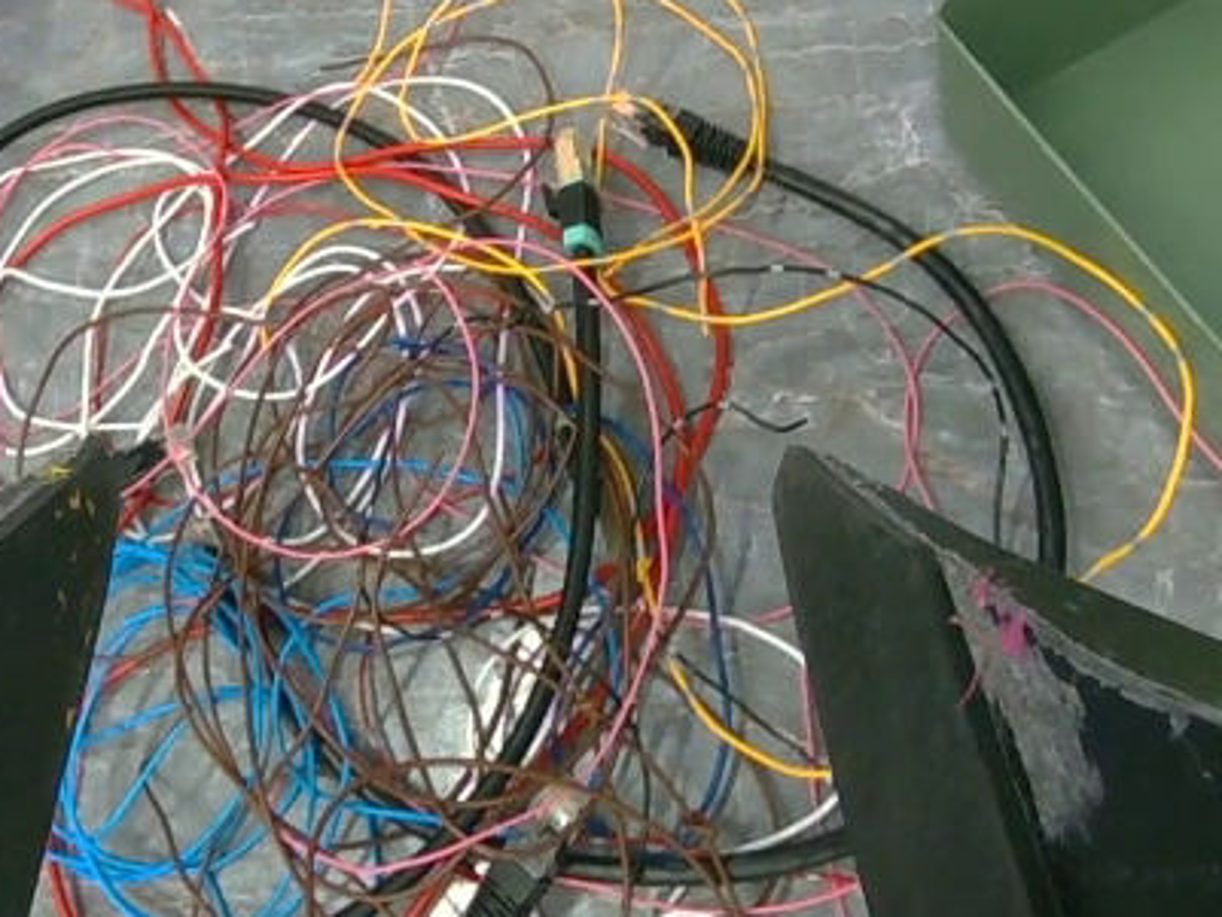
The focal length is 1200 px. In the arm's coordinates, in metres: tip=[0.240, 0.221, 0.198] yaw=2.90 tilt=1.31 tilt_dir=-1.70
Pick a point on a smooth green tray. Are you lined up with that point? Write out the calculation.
Smooth green tray: pixel (1193, 86)
Going straight down, the gripper lands at: (705, 667)
Gap right in the picture ≈ 0.141 m
Gap up in the picture ≈ 0.141 m
Picture right, in the arm's axes = (cos(yaw), sin(yaw)) = (cos(2.90), sin(2.90)) = (-0.971, 0.239)
Picture up, in the arm's axes = (-sin(yaw), cos(yaw)) = (-0.239, -0.971)
Move = gap right × picture right + gap up × picture up = 0.141 × (-0.971, 0.239) + 0.141 × (-0.239, -0.971) = (-0.171, -0.103) m
Target = tip + move = (0.240, 0.221) + (-0.171, -0.103) = (0.069, 0.118) m
Length of the move = √((-0.171)² + (-0.103)²) = 0.200 m
Lined up (within 0.02 m)? 0.200 ≥ 0.02, so no
